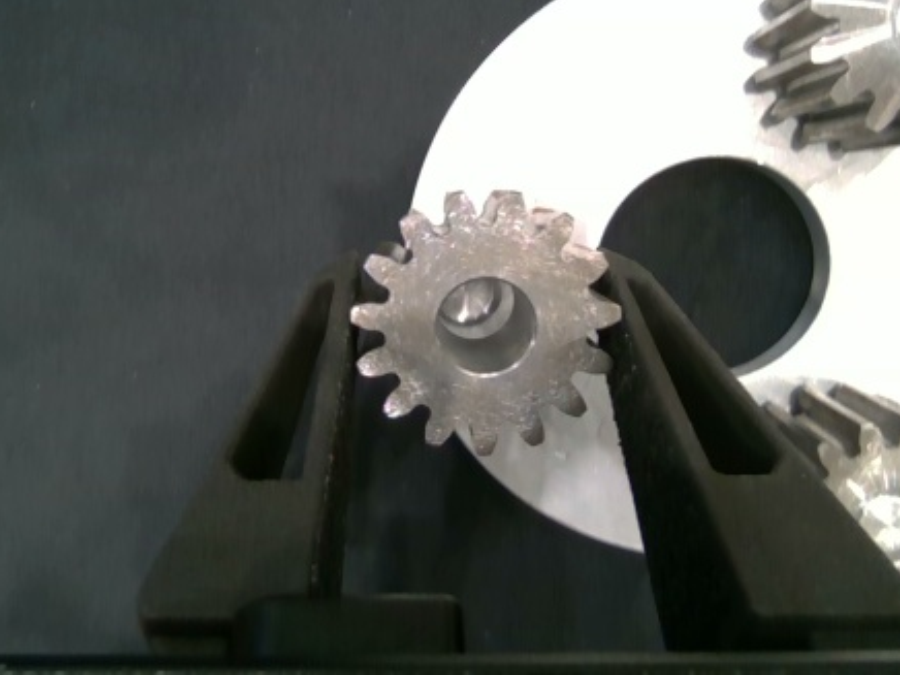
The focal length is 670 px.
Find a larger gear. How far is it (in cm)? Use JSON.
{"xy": [492, 314], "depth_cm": 11.6}
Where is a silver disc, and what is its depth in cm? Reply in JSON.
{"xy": [605, 98], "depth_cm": 14.5}
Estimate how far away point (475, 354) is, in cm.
11.0
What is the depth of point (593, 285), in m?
0.115
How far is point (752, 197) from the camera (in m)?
0.152
